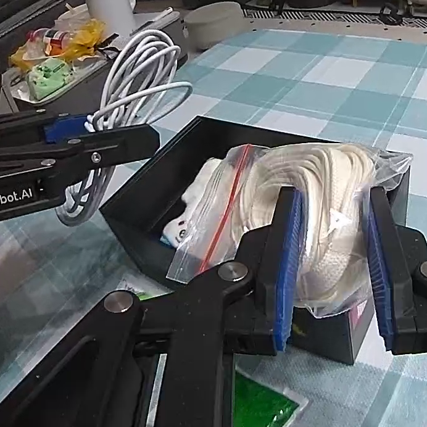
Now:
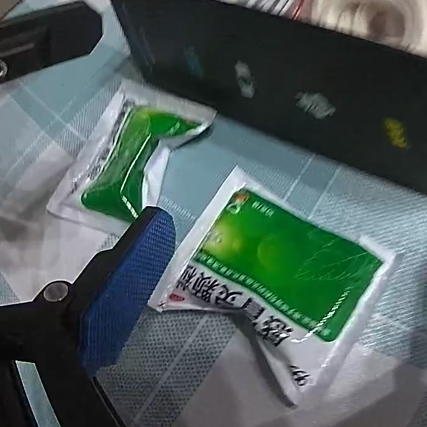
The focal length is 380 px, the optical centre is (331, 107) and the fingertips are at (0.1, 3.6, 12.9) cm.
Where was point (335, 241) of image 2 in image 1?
[266, 392]
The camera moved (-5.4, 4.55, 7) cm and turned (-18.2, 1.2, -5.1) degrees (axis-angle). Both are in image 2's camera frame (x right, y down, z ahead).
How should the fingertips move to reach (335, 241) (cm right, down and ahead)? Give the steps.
In image 1: (266, 392)
Lens distortion: too large to triangulate
Depth by eye ≈ 13.6 cm
Right of the camera ≈ 0.1 cm
Down from the camera ≈ 5.0 cm
Offset = (right, down, depth) - fingertips = (0.1, 5.0, 13.6) - (0.1, 3.6, 12.9) = (0.0, 1.4, 0.7) cm
Is that point where the fingertips would close? maybe
